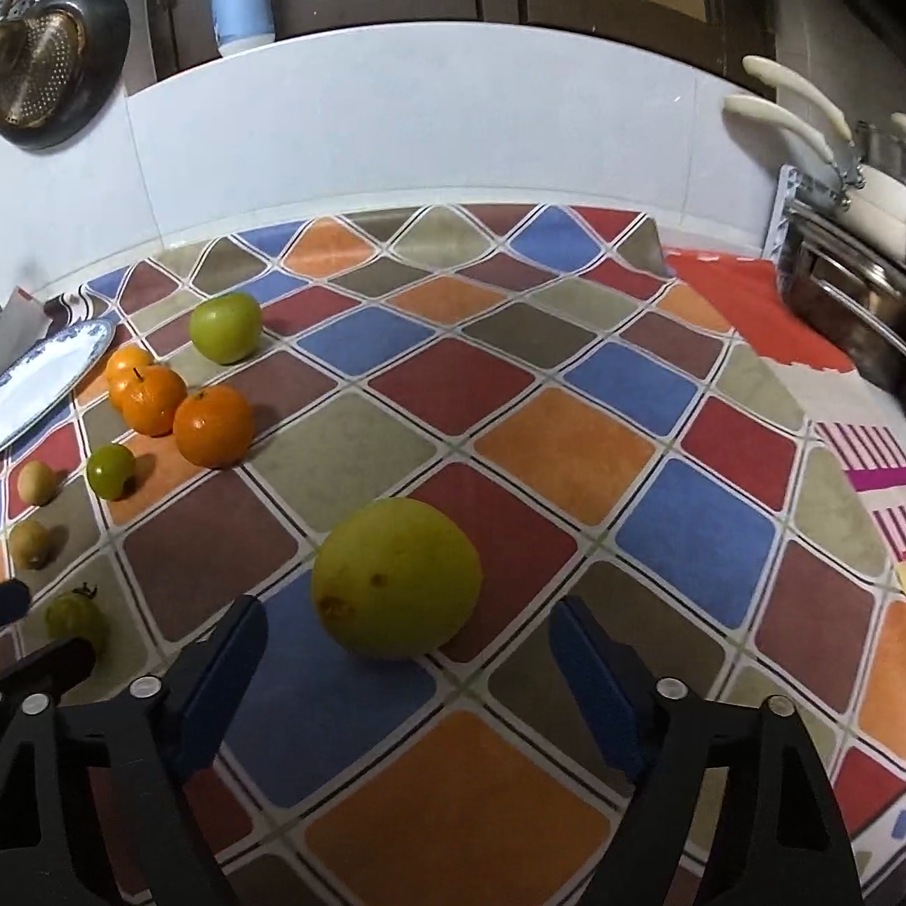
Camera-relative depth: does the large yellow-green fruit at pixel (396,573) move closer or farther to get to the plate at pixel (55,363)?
Farther.

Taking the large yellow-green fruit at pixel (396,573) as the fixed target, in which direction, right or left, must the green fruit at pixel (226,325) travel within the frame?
Right.

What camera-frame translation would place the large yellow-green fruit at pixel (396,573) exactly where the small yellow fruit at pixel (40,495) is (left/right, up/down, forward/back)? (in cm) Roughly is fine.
21 centimetres to the left, 1 centimetre up, 8 centimetres forward.

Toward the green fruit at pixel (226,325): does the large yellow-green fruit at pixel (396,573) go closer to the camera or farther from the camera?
Farther.

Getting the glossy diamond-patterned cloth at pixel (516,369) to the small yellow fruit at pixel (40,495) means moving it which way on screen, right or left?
Left.

